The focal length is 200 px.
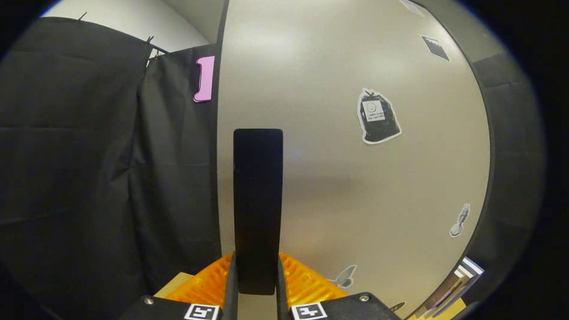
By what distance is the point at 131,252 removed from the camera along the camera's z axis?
69.8cm

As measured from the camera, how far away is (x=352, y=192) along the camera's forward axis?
0.16 metres

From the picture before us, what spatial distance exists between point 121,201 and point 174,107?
658mm

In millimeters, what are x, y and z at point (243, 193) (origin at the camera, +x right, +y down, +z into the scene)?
(-24, 23, 111)

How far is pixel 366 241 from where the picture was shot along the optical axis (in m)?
0.16

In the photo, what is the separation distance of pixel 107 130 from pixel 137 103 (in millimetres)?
298

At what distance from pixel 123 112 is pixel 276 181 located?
1.16 m

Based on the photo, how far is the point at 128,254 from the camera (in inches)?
26.61

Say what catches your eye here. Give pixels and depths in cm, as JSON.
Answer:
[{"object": "pale cabinet door", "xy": [350, 128], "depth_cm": 15.8}]

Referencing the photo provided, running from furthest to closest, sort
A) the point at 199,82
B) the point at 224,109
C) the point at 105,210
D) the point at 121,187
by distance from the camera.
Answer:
the point at 199,82, the point at 121,187, the point at 105,210, the point at 224,109

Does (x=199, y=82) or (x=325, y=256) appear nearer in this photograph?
(x=325, y=256)

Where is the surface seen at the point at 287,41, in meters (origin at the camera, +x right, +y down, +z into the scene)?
(0.007, -0.131, 0.156)

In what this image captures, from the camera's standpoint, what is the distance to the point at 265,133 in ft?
0.36

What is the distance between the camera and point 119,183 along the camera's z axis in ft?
2.40

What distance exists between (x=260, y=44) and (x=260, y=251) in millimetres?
199

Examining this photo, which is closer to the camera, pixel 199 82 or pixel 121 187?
pixel 121 187

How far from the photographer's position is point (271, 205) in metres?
0.11

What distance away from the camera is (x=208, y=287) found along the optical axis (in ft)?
0.26
